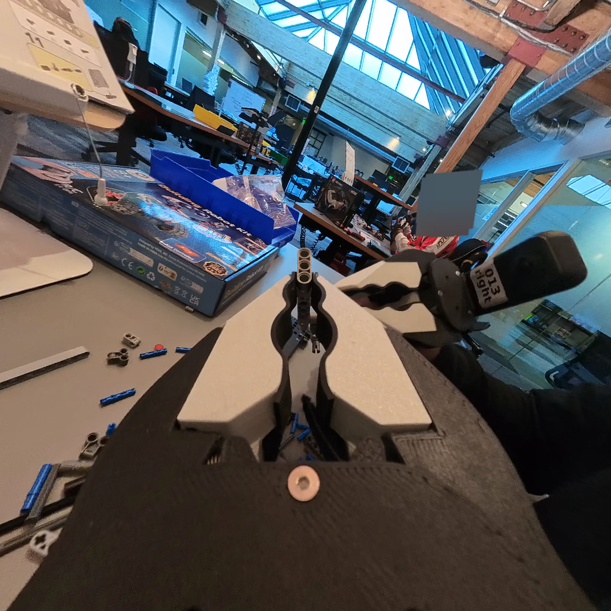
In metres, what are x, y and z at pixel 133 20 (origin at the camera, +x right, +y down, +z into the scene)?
(-3.298, -5.480, 4.924)

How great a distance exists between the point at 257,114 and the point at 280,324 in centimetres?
337.3

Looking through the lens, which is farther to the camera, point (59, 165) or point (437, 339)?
point (59, 165)

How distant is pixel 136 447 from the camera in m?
0.059

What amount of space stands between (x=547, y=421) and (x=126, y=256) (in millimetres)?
572

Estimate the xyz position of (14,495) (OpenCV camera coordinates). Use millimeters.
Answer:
(-165, 108, 145)

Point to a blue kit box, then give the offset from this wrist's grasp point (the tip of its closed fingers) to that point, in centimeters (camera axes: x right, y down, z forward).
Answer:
(149,238), offset (-19.3, -6.7, 16.4)

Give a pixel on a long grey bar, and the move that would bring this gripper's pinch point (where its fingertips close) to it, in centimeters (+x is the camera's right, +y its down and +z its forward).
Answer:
(43, 367), offset (-20.2, 6.3, 4.5)

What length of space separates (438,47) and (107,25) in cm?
594.5

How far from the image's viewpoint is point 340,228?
1.768 meters

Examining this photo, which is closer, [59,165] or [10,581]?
[10,581]

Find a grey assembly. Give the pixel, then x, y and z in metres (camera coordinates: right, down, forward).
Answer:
[304, 269], at (-0.001, -0.018, 0.131)

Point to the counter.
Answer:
(82, 317)

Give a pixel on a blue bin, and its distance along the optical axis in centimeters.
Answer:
(211, 195), 50.4 centimeters

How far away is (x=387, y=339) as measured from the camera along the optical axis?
0.090 meters

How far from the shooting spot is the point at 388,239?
253.0cm

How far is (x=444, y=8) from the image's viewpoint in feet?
9.759

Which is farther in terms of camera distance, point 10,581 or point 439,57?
point 439,57

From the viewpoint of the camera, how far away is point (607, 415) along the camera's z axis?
287 mm

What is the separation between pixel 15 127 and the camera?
0.226 meters

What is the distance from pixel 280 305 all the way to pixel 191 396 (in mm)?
49

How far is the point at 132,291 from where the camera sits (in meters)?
0.314
